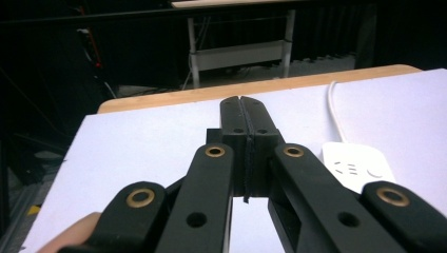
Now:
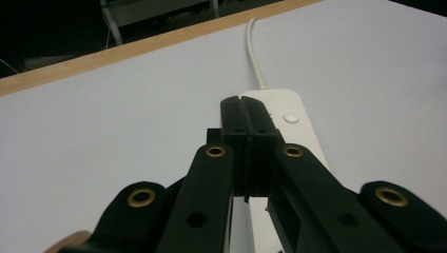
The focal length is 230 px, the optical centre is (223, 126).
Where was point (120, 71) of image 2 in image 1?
[216, 106]
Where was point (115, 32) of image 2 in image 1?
[195, 74]
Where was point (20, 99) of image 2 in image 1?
[141, 114]
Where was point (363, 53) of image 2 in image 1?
out of view
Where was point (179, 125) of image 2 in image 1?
hidden
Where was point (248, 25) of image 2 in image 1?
[329, 86]
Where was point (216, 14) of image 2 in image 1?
[286, 71]
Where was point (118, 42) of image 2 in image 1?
[195, 83]
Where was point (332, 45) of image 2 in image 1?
[416, 116]
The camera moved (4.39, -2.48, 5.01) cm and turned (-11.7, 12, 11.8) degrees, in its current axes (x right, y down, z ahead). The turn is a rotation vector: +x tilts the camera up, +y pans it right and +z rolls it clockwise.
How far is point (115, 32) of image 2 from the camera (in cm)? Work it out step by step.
Match in image 1: (195, 74)
Lens distortion: small
Corrected for the turn = (195, 74) rotated by (11.7, -12, -11.8) degrees = (123, 30)
Parallax in x = 123 - 115 = 8 px, too small to triangulate
Depth by eye ≈ 156.6 cm
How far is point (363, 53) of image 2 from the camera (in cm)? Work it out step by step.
Match in image 1: out of view, so can't triangulate
Depth by eye ≈ 35.9 cm
